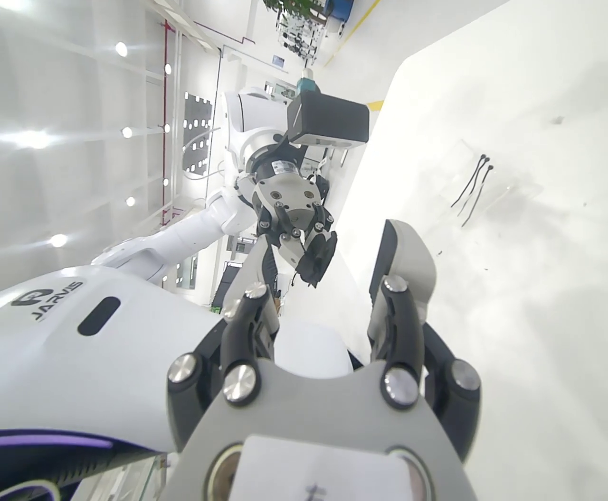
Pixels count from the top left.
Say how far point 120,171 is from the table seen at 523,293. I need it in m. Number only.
8.85
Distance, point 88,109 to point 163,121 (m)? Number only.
2.32
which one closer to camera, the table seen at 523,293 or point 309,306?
table seen at 523,293
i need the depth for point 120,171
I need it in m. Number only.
6.27
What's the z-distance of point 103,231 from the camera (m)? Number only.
6.07
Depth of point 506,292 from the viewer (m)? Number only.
0.25
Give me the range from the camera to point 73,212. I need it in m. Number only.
5.21
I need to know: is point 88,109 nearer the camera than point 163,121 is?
Yes
